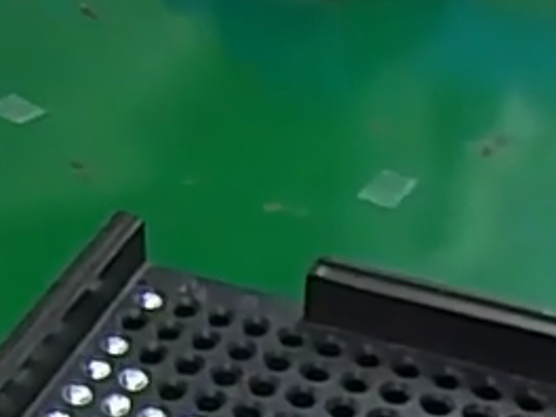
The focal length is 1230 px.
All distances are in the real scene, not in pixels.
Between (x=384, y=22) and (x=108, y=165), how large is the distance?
0.11m

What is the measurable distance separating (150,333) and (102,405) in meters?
0.02

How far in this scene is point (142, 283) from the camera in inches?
7.75

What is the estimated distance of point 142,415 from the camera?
0.569 ft

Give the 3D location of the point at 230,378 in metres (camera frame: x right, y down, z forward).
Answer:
(-0.007, 0.025, 0.180)

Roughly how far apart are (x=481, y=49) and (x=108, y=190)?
14.2 centimetres

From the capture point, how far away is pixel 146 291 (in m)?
0.20

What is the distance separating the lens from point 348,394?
17.8 centimetres

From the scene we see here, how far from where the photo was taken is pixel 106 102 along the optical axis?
0.43 metres

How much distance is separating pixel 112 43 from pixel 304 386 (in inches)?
10.23

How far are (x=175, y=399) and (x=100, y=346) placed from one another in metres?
0.02

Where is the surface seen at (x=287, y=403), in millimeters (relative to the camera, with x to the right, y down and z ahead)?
(1, 28, 176)

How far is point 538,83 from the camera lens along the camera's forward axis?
1.266ft

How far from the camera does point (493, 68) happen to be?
0.39 meters

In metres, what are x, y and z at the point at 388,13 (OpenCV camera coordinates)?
(0.035, -0.062, 0.393)

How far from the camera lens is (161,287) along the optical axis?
7.74 inches

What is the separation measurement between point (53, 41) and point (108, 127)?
36 mm

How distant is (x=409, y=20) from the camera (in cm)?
39.2
